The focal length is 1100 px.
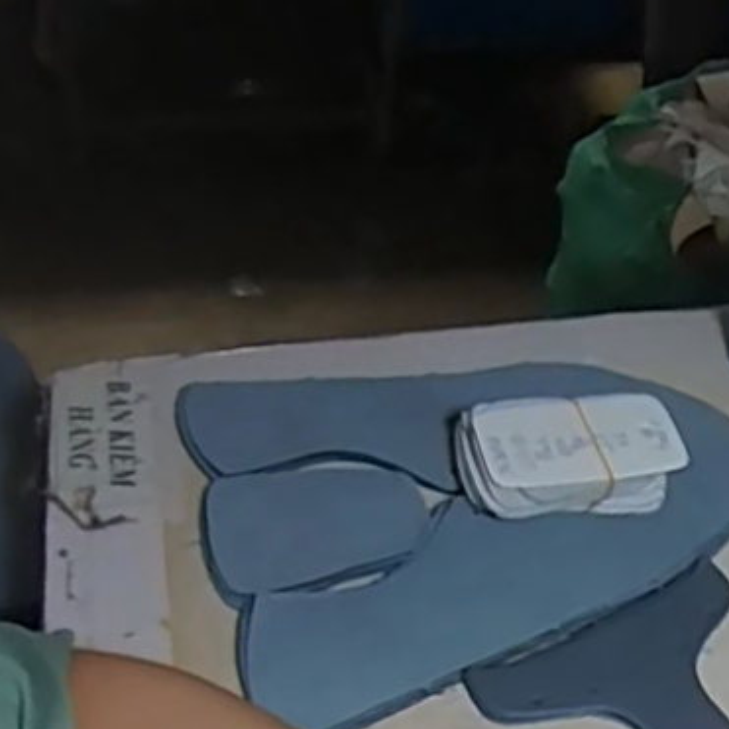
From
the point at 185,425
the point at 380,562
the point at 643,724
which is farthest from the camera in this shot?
the point at 185,425

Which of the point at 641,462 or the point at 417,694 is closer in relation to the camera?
the point at 417,694

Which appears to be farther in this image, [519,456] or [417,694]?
[519,456]

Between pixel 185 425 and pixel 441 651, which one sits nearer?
pixel 441 651

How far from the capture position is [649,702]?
474 millimetres

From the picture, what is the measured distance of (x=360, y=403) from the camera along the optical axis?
0.603 meters

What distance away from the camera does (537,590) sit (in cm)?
50.5

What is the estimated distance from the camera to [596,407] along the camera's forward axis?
56.0 centimetres

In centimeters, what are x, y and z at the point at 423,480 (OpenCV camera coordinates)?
(3.1, 6.1, 57.0)

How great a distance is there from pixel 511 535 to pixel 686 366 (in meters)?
0.194

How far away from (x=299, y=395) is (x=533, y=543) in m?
0.162

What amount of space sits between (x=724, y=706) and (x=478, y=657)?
111 millimetres

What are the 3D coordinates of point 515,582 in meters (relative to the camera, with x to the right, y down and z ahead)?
(0.070, 0.101, 0.506)

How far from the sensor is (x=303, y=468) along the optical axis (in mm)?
568

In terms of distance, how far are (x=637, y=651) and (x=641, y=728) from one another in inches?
1.41

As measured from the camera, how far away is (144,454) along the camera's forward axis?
580 millimetres

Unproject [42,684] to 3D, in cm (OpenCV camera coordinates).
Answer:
(-10.8, 10.7, 36.9)

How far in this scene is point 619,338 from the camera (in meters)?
0.665

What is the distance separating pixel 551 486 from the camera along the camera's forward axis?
527 mm

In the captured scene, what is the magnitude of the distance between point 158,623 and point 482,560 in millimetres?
153

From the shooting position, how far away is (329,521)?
1.771ft

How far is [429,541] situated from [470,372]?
5.38 inches

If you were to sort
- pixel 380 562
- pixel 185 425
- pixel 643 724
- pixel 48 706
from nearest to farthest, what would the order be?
pixel 48 706 < pixel 643 724 < pixel 380 562 < pixel 185 425
